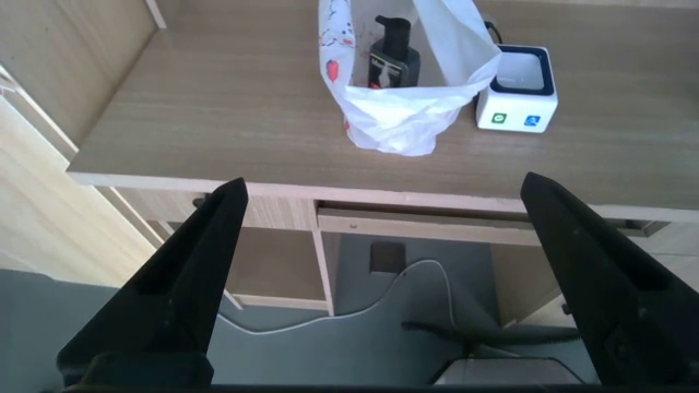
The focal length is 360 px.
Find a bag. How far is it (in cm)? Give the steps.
Position in the image: (397, 118)
Edges: (323, 78), (493, 78)
Span in the image = 493 - 323 = 170 px
Actual span ~ 19.6 cm
Depth = focal length * actual span / span in the image = 360 * 19.6 / 170 = 41.5 cm
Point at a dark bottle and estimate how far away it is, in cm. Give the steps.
Position in the image: (394, 58)
Edges: (371, 51), (418, 54)
Span in the image = sqrt((418 - 371)**2 + (54 - 51)**2) = 47 px
Actual span ~ 5.9 cm
Depth = focal length * actual span / span in the image = 360 * 5.9 / 47 = 45.2 cm
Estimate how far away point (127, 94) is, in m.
0.54
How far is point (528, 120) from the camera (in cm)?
48.6
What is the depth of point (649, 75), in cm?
58.8
